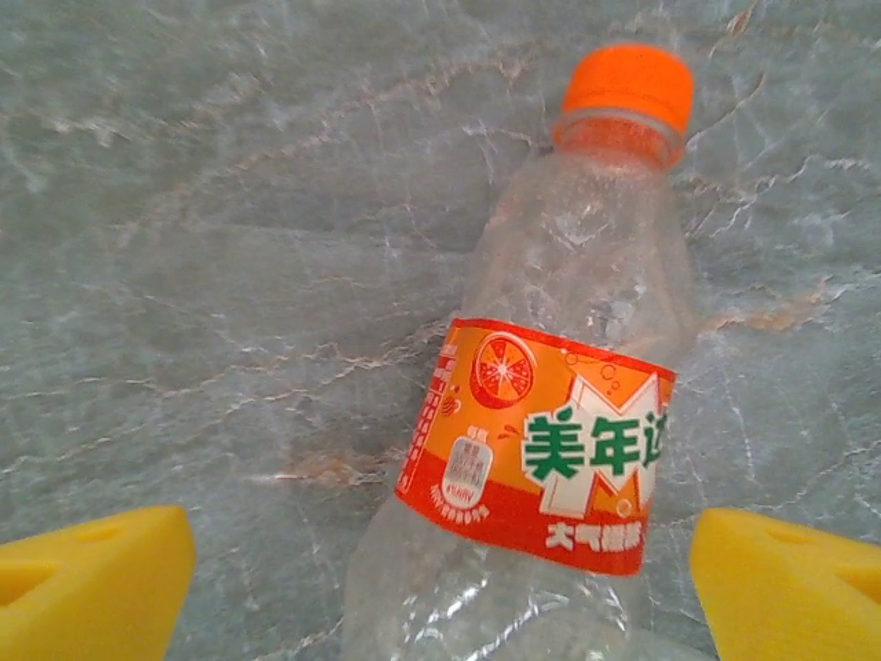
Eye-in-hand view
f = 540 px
three-part end effector move to the orange-capped bottle at (503, 551) = right: 1.2 cm, down: 0.9 cm, forward: 0.4 cm
